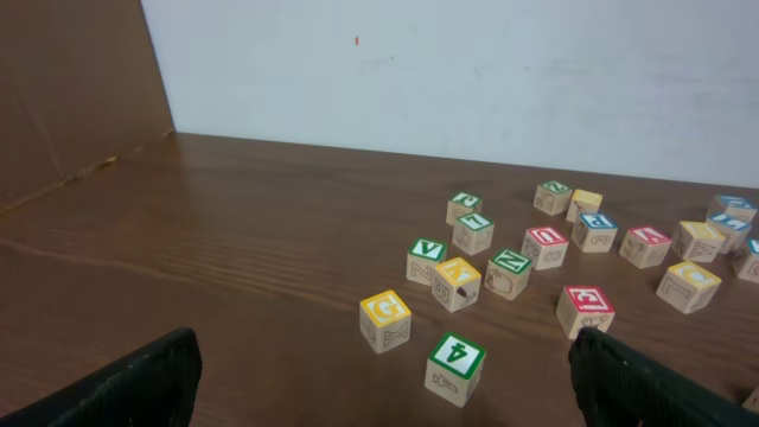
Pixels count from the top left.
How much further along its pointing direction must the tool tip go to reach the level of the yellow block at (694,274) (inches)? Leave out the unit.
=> 8.0
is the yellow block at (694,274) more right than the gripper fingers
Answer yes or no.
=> Yes
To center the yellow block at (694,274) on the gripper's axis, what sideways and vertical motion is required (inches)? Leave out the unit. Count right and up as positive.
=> [10.6, -4.7]
